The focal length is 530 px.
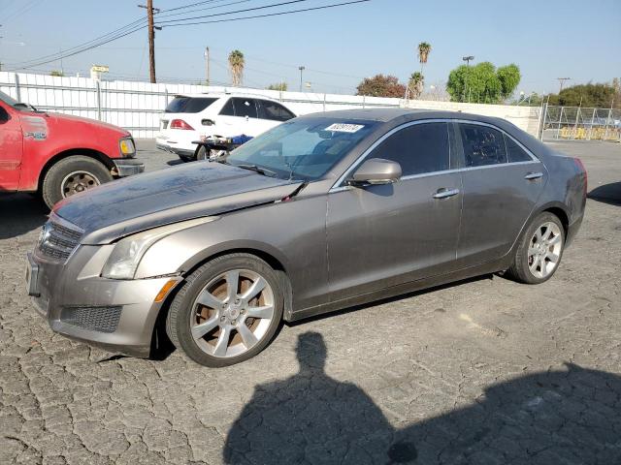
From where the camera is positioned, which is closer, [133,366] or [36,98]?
[133,366]

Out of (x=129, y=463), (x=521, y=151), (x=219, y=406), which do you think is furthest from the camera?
(x=521, y=151)

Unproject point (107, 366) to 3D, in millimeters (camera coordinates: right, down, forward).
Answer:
(-1301, 860, 3361)

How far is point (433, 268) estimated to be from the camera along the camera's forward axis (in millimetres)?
4223

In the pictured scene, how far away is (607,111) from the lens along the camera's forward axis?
35.8 metres

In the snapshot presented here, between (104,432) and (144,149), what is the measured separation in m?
15.2

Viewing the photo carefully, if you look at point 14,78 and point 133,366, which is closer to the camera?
point 133,366

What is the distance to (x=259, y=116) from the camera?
520 inches

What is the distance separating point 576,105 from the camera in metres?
67.6

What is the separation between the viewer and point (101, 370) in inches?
130

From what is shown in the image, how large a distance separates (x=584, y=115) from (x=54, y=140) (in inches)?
1450

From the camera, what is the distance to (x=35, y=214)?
24.3ft

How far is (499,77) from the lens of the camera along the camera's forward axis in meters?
65.2

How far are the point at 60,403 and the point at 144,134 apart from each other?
19708 millimetres

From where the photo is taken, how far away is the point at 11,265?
5.19 m

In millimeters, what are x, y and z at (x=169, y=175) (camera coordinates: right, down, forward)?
(-1089, -438, 4051)

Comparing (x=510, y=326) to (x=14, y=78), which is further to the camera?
(x=14, y=78)

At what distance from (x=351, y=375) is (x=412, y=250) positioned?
1.17 m

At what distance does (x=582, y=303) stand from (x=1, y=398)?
4.53 meters

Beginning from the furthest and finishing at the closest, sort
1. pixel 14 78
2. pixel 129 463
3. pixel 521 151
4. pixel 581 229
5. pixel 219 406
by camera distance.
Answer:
pixel 14 78, pixel 581 229, pixel 521 151, pixel 219 406, pixel 129 463

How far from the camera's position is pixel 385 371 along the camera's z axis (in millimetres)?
3391

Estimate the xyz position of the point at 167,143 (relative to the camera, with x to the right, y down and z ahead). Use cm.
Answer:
(-345, -214, 1267)

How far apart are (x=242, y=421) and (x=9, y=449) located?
3.69 feet
